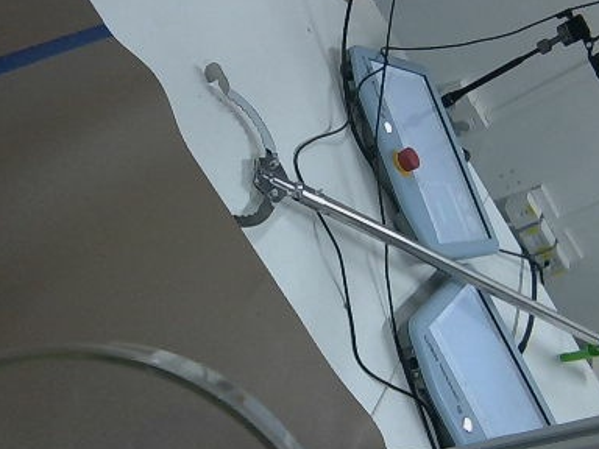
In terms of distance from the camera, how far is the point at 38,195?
396 mm

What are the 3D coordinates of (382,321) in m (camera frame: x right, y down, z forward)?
(0.092, 0.108, 0.804)

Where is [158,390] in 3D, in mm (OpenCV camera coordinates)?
(-45, 53, 232)

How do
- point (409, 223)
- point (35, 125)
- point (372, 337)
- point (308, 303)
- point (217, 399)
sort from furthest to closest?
1. point (409, 223)
2. point (372, 337)
3. point (308, 303)
4. point (35, 125)
5. point (217, 399)

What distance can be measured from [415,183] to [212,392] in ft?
2.374

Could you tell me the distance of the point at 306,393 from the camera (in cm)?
49.7

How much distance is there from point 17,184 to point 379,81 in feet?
2.080

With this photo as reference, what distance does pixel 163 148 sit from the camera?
19.01 inches

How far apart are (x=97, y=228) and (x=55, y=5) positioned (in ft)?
0.503

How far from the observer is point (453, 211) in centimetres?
97.6

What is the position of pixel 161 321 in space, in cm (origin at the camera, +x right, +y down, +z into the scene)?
(-8.1, 5.7, 42.6)

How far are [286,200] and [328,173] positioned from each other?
10.4cm

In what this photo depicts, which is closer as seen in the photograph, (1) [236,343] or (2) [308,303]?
(1) [236,343]

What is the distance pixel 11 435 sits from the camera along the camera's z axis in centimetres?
22.5

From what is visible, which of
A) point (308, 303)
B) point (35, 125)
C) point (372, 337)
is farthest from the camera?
point (372, 337)

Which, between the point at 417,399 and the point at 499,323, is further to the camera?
the point at 499,323

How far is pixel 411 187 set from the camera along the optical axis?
908mm

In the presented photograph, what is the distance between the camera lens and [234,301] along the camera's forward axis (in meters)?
0.479

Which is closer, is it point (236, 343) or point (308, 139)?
point (236, 343)

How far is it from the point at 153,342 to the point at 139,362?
0.187m

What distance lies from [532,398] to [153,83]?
0.685 meters

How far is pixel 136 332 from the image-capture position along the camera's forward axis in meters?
0.410

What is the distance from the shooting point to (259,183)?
2.356ft
